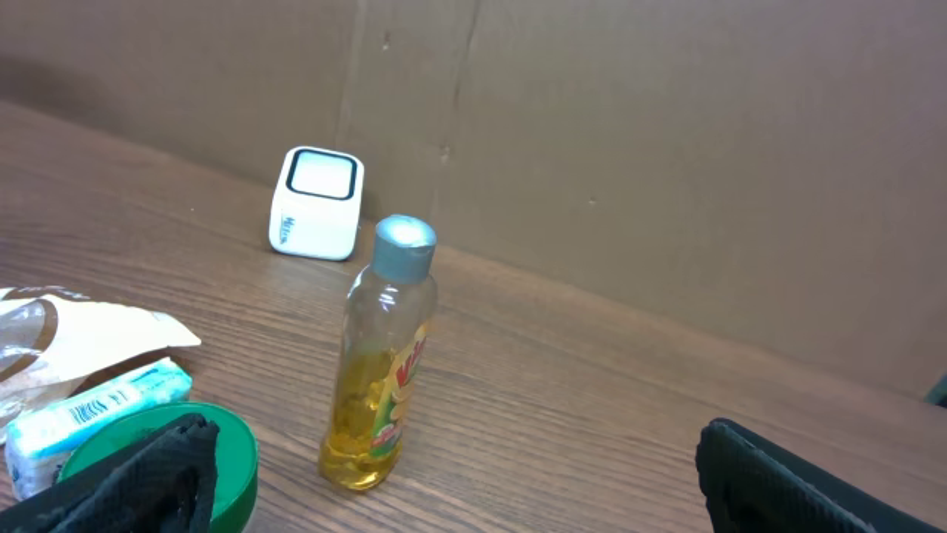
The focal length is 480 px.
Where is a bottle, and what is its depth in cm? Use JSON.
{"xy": [392, 293], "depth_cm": 23.9}
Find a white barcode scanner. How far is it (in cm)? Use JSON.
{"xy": [317, 197], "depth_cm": 51.2}
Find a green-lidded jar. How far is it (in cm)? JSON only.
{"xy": [238, 456], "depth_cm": 19.3}
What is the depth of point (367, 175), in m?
0.65
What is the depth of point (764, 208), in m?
0.55
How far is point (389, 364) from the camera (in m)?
0.25
